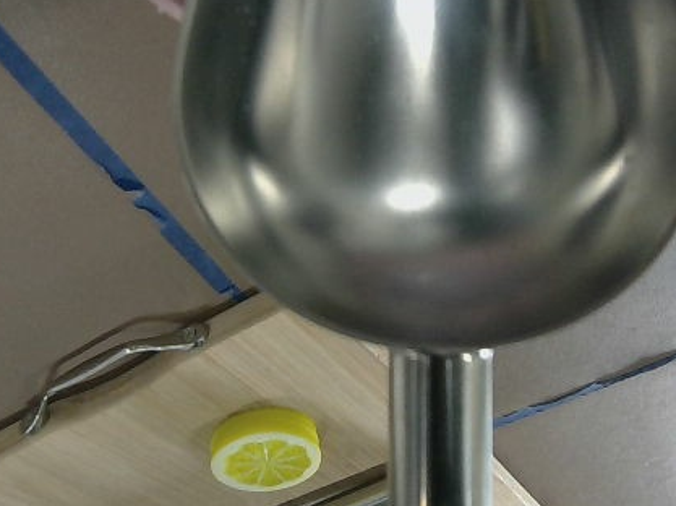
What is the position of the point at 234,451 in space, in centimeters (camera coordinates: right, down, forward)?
(-5.4, 10.4, 40.0)

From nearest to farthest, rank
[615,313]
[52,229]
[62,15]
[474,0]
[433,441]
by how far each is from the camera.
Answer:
[474,0]
[433,441]
[62,15]
[52,229]
[615,313]

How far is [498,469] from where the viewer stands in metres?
0.50

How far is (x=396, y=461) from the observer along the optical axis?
0.10 meters

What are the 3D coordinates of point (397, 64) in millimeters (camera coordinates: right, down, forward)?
(6, -20, 79)

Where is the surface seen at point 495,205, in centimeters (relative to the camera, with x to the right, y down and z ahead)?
(1.8, -0.5, 8.4)

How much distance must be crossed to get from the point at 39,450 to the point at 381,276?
36.7 centimetres

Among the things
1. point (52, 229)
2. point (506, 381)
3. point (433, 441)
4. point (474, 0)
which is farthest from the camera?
point (506, 381)

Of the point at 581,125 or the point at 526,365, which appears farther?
the point at 526,365

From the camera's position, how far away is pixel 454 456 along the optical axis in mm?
99

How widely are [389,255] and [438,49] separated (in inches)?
0.95

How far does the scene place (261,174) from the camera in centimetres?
8.9

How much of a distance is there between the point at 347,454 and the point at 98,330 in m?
0.17

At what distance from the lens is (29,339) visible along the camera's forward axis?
0.37 metres

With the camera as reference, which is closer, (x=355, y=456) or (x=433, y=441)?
(x=433, y=441)

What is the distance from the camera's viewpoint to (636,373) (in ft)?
1.50

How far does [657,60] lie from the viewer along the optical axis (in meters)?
0.08

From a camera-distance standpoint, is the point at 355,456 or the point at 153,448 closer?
the point at 153,448

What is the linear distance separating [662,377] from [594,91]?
42.9 cm

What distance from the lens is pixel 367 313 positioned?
93 millimetres

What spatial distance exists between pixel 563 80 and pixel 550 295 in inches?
1.05

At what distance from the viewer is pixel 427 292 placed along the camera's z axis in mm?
89

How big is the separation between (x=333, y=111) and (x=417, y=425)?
43 mm
